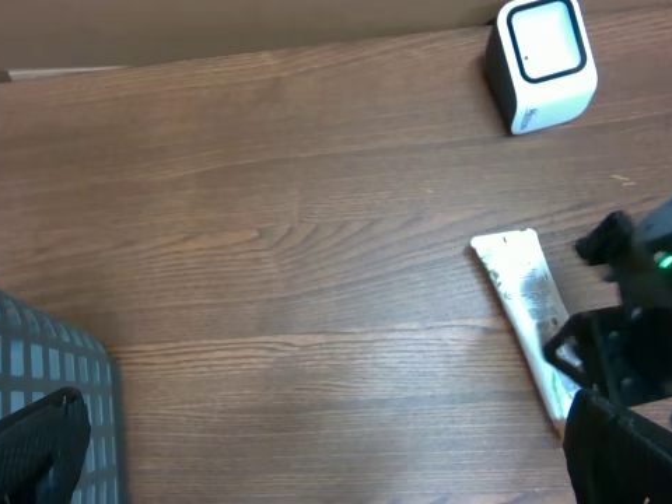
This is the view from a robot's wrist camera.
Query: distance camera pixel column 664, row 403
Roughly is fine.
Result: 17 inches
Query: Is pixel column 399, row 186 at less than 10 inches from the camera? True or false?
Result: false
Query: How far is pixel column 399, row 186 away from pixel column 303, row 314? Roughly is fine.
Result: 7 inches
